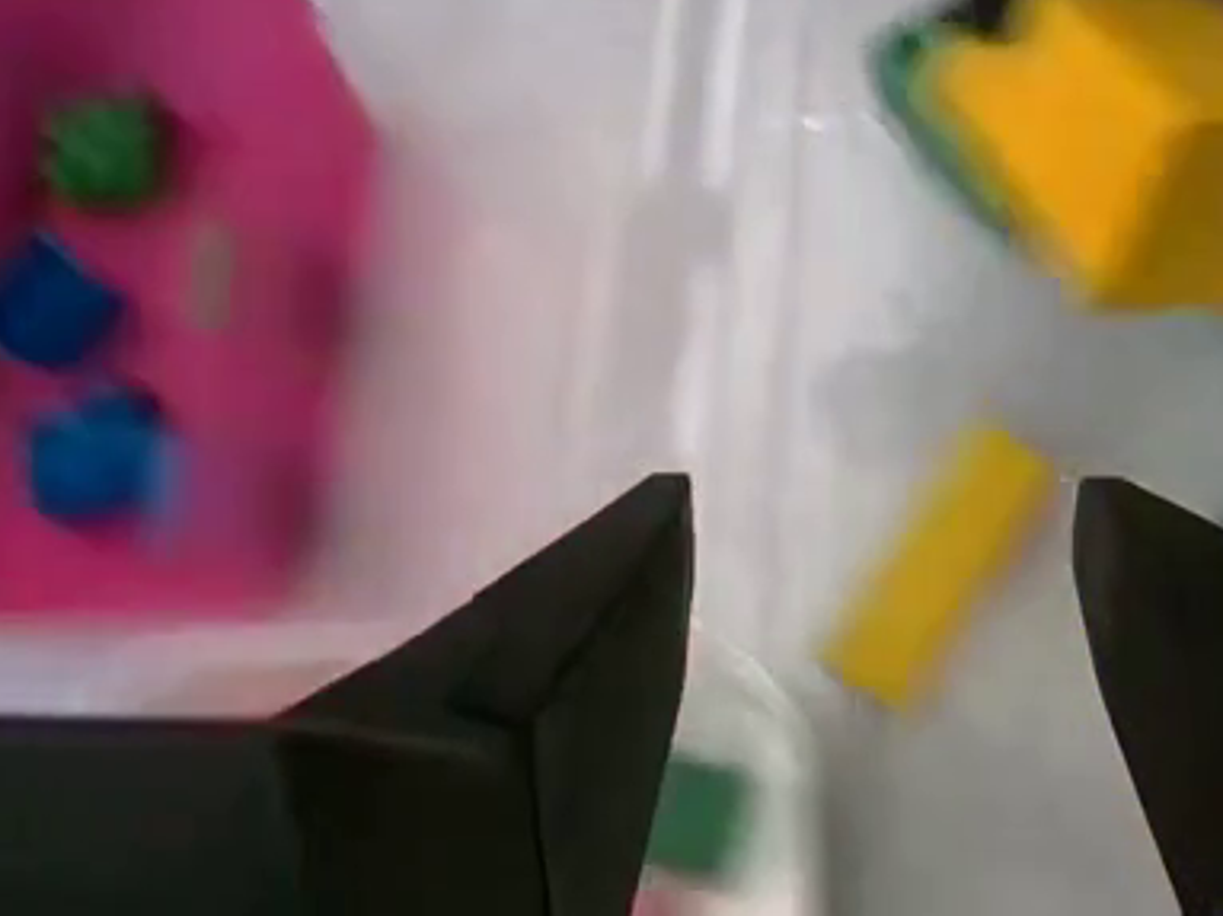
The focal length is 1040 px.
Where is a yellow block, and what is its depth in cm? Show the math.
Position in the image: (969, 521)
Edges: (859, 688), (1023, 445)
Span in the image = sqrt((1023 - 859)^2 + (688 - 445)^2) = 293 px
Physical span: about 7.2 cm
Depth = focal length * physical span / span in the image = 1040 * 7.2 / 293 = 25.6 cm
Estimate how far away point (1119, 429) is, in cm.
27.3
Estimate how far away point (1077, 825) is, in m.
0.241
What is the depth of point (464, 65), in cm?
34.4
